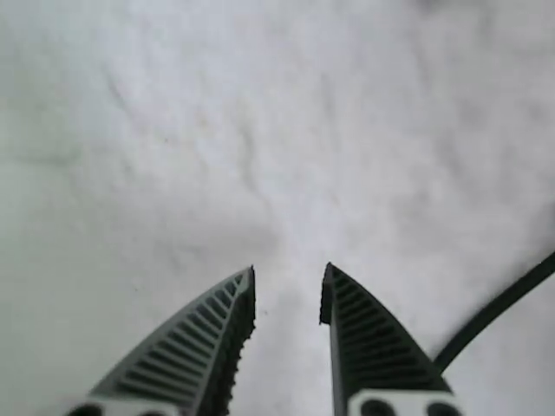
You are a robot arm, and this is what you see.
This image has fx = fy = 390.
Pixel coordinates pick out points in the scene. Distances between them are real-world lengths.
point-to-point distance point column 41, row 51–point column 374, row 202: 12.2 cm
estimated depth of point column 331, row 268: 12.3 cm
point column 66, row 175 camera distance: 14.1 cm
